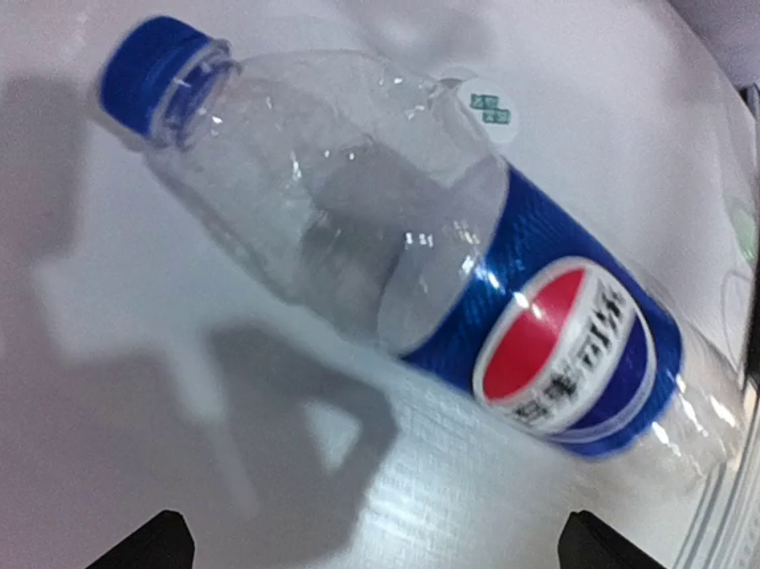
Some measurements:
If I stand where the camera is, which way do I move my hand to go from the blue cap @ 162,43 to the bottle @ 425,202, left or right?
right

Scanning upward from the bottom edge of the image, which of the blue cap @ 162,43 or the bottle @ 425,202 do you hit first?
the bottle

Placing a thin print of this photo face down on a lightbox and looking down through the paper, which side would the blue cap @ 162,43 appear on: right or left?
right

